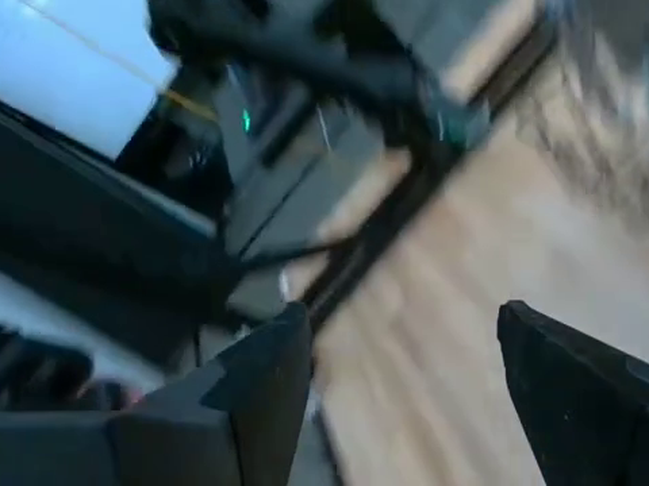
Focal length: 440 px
- Estimate the camera's range to the spot at pixel (187,177). Give it in centimetres.
- 326 cm.
- how far the spot at pixel (87,258) from the spot at pixel (62,326)
Give it in centimetres.
- Approximately 256 cm.
- How far off is the spot at pixel (87,258) from whoever took this picture (centimetres)?
- The camera is 52 cm from the spot at pixel (87,258).
- For this image, determine the depth of the spot at pixel (57,89). Give it in centimetres.
- Depth: 247 cm.
- distance camera the spot at pixel (122,92)
Give it in centimetres.
- The camera is 252 cm from the spot at pixel (122,92).
